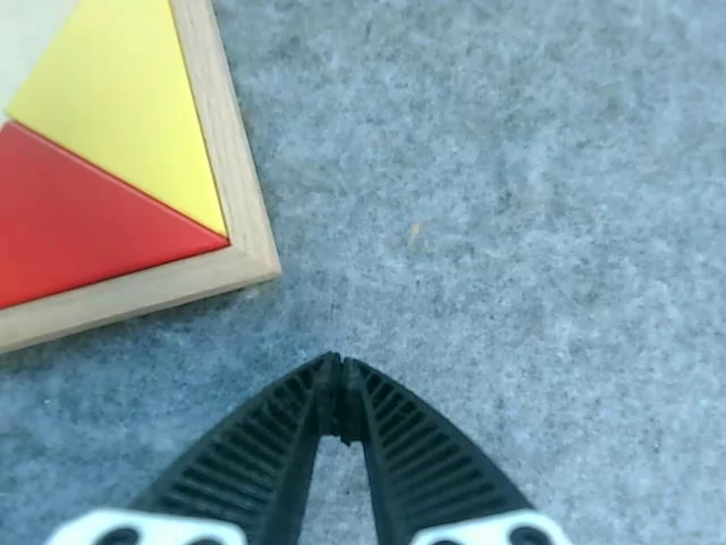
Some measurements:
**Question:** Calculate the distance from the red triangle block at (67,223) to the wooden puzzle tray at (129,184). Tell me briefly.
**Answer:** It's about 18 millimetres.

